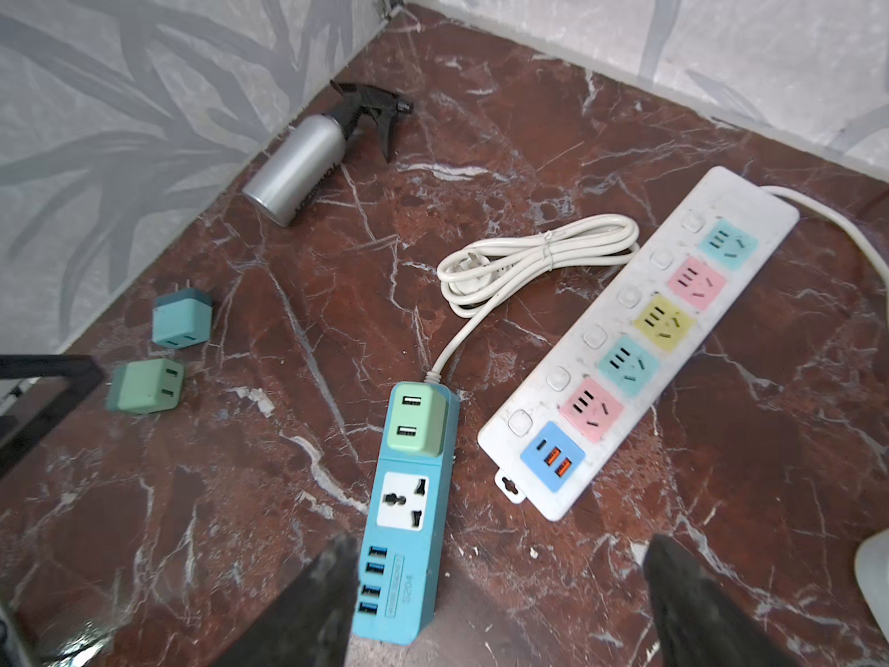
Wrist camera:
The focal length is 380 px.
Which of the blue power strip at [413, 478] or the long white power strip at [553, 434] could be slid left, as the camera sees it, without getting any closer to the other?
[A] the long white power strip
[B] the blue power strip
Answer:
[B] the blue power strip
With the camera looking straight north, which compass direction, east or west, leads from the blue power strip at [413, 478] toward the long white power strip at [553, 434]?
[A] east
[B] west
Answer:
[A] east
